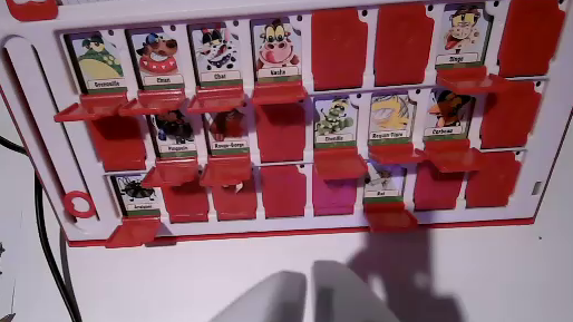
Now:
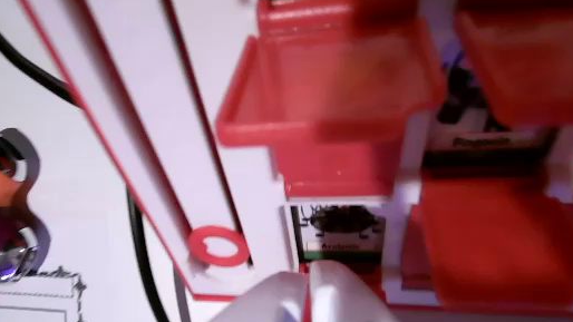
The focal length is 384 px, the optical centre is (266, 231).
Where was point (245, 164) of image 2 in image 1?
[85, 155]
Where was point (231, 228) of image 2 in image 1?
[84, 192]
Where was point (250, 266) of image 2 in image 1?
[97, 218]
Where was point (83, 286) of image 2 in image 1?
[2, 250]
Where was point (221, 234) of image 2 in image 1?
[80, 195]
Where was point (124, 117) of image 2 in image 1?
[35, 134]
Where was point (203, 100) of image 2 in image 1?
[66, 127]
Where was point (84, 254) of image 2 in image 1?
[6, 231]
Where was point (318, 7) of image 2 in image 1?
[100, 97]
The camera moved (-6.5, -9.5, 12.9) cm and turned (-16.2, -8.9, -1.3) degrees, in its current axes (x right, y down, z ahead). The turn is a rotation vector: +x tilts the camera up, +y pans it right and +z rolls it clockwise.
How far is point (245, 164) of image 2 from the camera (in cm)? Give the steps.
Match in image 1: (85, 155)
Lens distortion: small
Corrected for the turn = (85, 155) rotated by (16.2, 8.9, 1.3) degrees = (143, 37)
Parallax in y = 37 − 164 = -127 px
Pixels from centre = 37 − 231 = -194 px
Depth = (focal length × move down − pixels from centre × move ahead) / parallax = (384 × (-9.5) − (-194) × 12.9) / (-127) = (-3648 − (-2502.6)) / (-127) = -1145.4 / (-127) = 9.0 cm
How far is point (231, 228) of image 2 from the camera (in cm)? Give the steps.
Match in image 1: (84, 192)
Lens distortion: small
Corrected for the turn = (84, 192) rotated by (16.2, 8.9, 1.3) degrees = (145, 78)
Parallax in y = 78 − 228 = -150 px
Pixels from centre = 78 − 231 = -153 px
Depth = (focal length × move down − pixels from centre × move ahead) / parallax = (384 × (-9.5) − (-153) × 12.9) / (-150) = (-3648 − (-1973.7)) / (-150) = -1674.3 / (-150) = 11.2 cm
